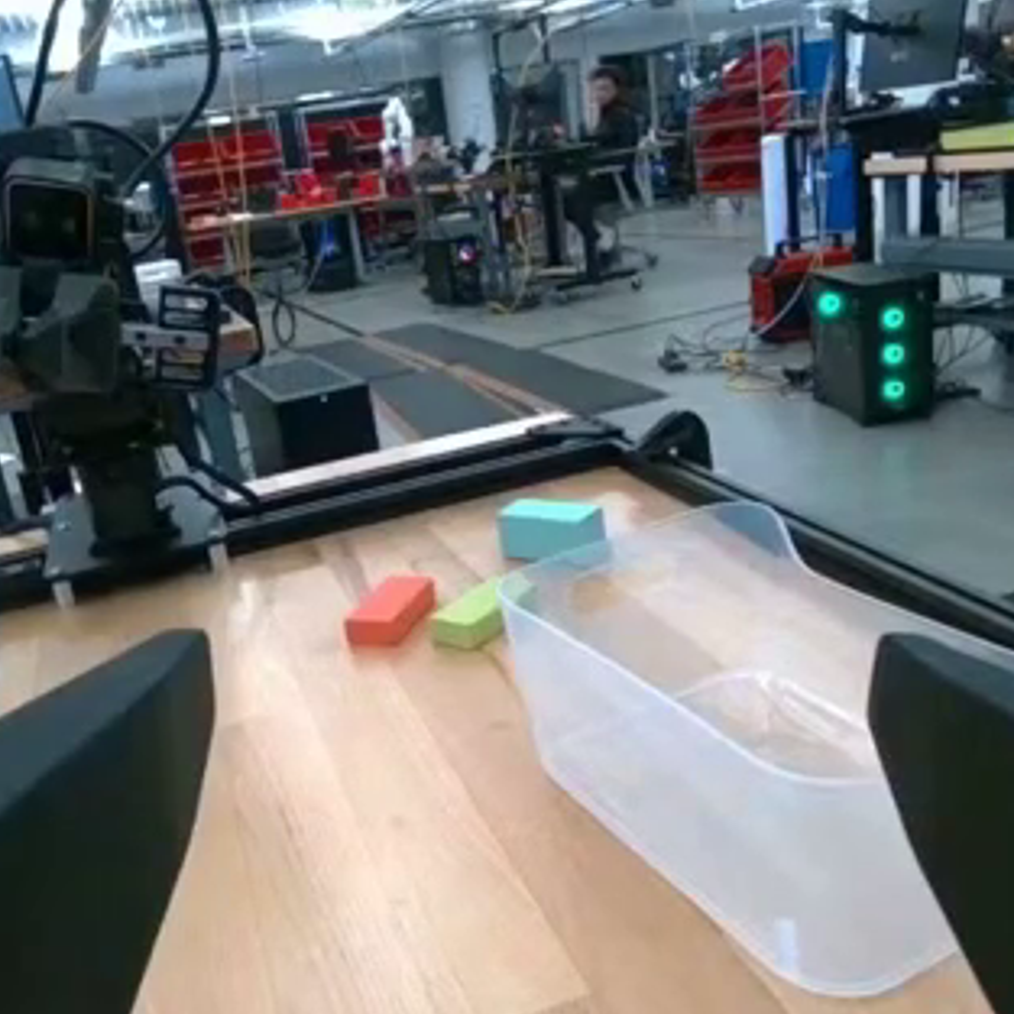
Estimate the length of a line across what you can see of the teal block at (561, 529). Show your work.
Physical size ≈ 6.6 cm
Edges: (500, 529), (604, 529)
Size in the image = 604 − 500 = 104 px
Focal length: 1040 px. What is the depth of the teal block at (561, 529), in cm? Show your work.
Depth = focal length × physical size / size in the image = 1040 × 6.6 / 104 = 66.0 cm
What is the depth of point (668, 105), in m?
5.495
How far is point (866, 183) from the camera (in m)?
4.080
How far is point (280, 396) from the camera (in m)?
2.598
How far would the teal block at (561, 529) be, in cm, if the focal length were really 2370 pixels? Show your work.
Depth = focal length × physical size / size in the image = 2370 × 6.6 / 104 = 150.4 cm
